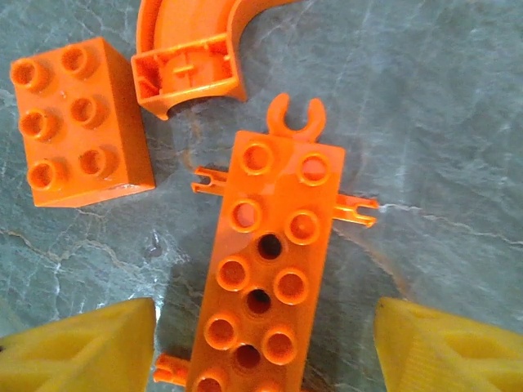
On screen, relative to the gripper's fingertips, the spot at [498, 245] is higher.
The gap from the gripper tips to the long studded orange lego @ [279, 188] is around 3.7 centimetres.
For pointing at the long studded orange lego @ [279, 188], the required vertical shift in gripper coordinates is up.
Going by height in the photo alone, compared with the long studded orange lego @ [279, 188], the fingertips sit lower.
